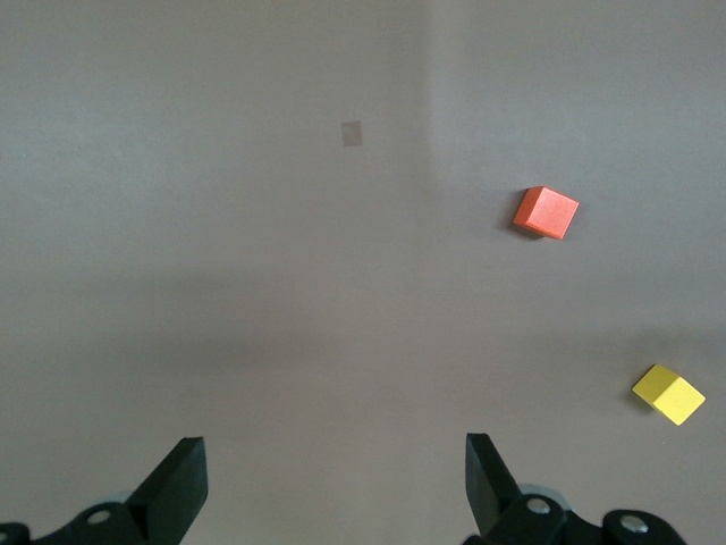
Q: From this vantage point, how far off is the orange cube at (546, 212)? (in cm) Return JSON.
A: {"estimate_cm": 51.9}
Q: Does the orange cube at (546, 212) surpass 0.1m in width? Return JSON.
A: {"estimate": false}
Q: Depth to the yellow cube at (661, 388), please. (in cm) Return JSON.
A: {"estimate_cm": 56.0}
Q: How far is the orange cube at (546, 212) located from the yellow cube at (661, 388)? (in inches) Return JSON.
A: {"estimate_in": 11.0}
